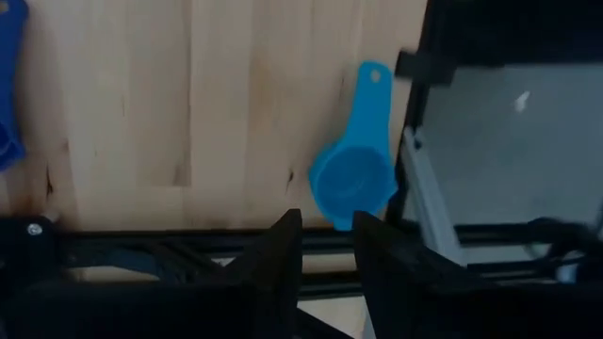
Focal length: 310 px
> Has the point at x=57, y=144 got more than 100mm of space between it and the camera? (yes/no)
yes
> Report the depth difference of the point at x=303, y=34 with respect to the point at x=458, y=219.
-97mm
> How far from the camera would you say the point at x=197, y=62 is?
239mm
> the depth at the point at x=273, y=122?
268mm
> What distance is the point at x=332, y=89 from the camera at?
269mm
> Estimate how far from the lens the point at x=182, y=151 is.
258mm
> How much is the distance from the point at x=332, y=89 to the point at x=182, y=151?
140mm
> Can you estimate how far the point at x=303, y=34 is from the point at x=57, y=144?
214mm
